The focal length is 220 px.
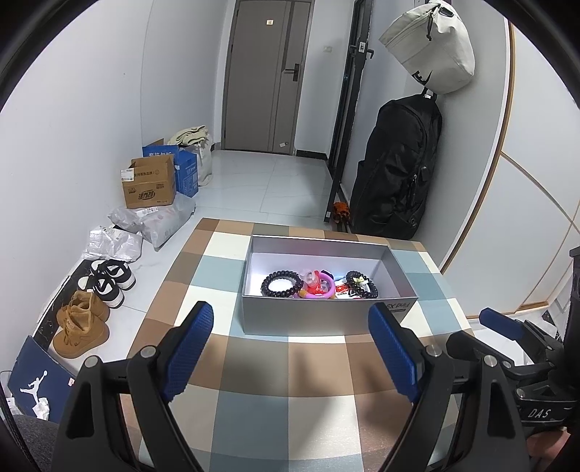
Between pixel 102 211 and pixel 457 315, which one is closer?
pixel 457 315

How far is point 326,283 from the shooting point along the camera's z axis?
276mm

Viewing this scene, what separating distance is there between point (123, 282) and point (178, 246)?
1.089 ft

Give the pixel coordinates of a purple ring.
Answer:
[324, 291]

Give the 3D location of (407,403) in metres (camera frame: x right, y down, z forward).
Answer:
(0.119, 0.157, 0.162)

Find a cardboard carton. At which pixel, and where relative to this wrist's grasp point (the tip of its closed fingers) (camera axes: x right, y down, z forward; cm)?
(148, 187), offset (-67.4, -32.3, 76.1)

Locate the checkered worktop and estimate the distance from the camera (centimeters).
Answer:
(254, 410), 15.5 centimeters

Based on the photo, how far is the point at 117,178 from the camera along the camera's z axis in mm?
840

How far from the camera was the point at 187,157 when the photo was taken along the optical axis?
3.799 ft

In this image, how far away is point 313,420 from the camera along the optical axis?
0.152 m

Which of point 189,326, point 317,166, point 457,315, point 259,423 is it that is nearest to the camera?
point 189,326

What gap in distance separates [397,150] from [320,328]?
0.457m

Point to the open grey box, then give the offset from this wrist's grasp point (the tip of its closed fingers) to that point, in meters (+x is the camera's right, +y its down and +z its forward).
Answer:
(319, 319), offset (0.029, 0.035, 0.078)

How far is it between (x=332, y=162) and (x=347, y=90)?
0.762m

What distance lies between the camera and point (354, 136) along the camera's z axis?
1.260 meters

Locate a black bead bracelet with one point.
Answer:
(282, 284)

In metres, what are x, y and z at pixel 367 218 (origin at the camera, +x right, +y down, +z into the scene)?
(0.219, -0.084, 0.602)

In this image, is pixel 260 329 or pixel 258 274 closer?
pixel 260 329

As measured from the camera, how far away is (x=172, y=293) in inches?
9.60

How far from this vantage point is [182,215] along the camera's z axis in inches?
41.08

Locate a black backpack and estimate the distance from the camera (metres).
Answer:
(395, 174), 0.484 metres

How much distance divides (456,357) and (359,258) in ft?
0.654

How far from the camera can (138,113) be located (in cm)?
85.1
